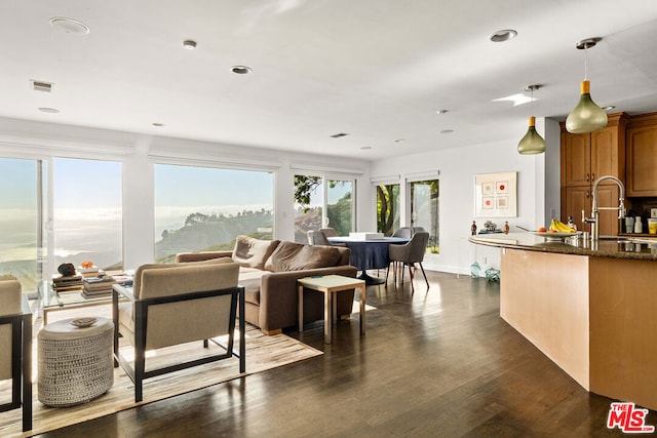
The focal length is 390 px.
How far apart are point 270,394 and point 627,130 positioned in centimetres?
564

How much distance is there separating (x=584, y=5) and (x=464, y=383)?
2537mm

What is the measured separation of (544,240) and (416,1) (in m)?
2.21

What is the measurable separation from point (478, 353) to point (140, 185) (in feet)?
17.9

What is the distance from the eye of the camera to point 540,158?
18.1 feet

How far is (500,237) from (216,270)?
2568mm

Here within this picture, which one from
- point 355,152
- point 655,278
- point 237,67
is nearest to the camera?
point 655,278

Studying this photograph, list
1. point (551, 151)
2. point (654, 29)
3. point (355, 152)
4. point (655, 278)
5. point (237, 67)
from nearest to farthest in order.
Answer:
1. point (655, 278)
2. point (654, 29)
3. point (237, 67)
4. point (551, 151)
5. point (355, 152)

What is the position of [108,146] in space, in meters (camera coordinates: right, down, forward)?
(-3.32, -1.10, 5.93)

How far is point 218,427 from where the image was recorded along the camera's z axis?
213 cm

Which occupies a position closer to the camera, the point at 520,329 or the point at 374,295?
the point at 520,329

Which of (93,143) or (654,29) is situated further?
(93,143)

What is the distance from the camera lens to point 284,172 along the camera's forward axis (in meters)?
7.93

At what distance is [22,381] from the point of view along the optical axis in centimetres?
214

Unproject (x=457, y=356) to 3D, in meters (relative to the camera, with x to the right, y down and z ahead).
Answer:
(1.04, 1.11, 3.18)

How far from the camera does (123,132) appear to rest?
6.08 meters

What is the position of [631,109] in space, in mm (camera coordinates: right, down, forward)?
(3770, -1365, 4891)

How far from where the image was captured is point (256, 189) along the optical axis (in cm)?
766

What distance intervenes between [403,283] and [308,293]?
2895mm

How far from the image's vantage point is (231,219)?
7.40 m

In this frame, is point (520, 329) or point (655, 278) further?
point (520, 329)

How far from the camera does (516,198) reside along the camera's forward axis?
6.61 metres

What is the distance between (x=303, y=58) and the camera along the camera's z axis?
3291 millimetres
